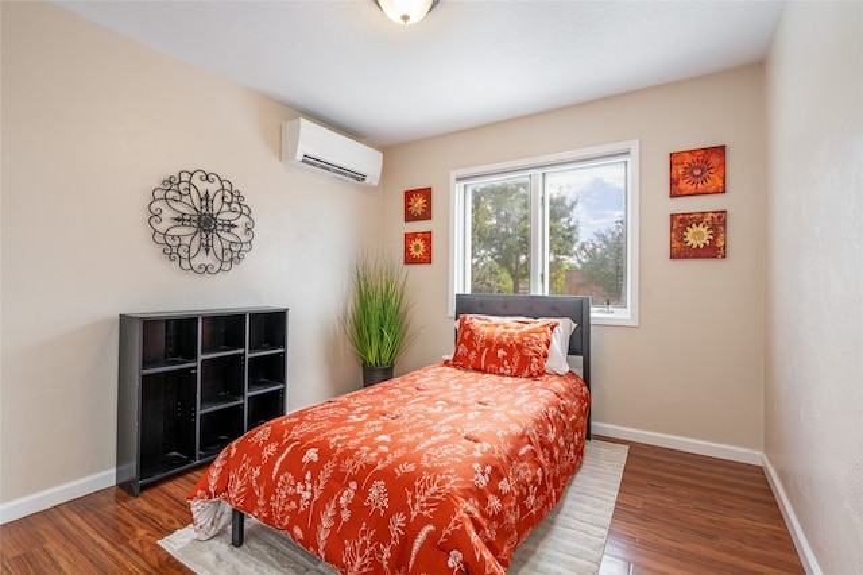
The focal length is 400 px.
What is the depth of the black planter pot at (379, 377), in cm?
373.4
